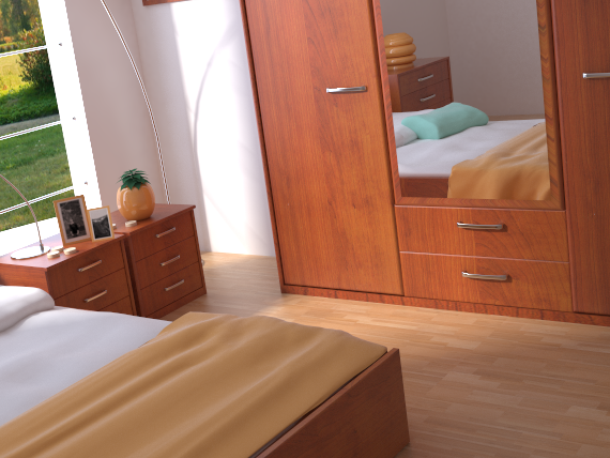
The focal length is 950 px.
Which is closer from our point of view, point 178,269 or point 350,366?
point 350,366

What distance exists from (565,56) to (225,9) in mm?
1871

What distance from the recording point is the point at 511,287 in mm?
3663

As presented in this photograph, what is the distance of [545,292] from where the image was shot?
11.8 feet

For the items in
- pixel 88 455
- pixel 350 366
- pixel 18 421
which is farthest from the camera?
pixel 350 366

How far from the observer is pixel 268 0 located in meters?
3.87

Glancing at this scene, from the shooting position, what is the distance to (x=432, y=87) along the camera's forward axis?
3580 mm

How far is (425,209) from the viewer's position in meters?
3.77

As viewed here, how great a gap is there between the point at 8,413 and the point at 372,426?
101 cm

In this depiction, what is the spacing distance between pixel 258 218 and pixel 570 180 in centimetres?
185

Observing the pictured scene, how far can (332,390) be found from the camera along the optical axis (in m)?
2.54

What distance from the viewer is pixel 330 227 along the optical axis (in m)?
4.03

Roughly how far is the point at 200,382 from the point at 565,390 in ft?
3.90

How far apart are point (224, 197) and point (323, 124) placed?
3.83 ft

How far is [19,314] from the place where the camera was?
3.34 m

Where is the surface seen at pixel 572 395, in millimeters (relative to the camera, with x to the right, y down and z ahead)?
(818, 511, 3016)

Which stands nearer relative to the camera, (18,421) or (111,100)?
(18,421)

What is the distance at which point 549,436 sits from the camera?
110 inches

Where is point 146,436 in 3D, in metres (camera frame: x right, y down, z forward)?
(-0.40, 0.51, 2.36)

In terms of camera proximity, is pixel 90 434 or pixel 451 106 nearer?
pixel 90 434

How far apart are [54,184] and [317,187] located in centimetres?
310

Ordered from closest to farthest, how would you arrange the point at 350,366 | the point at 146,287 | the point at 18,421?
the point at 18,421 < the point at 350,366 < the point at 146,287

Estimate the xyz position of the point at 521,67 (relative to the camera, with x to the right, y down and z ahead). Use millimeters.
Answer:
(755, -565, 3375)
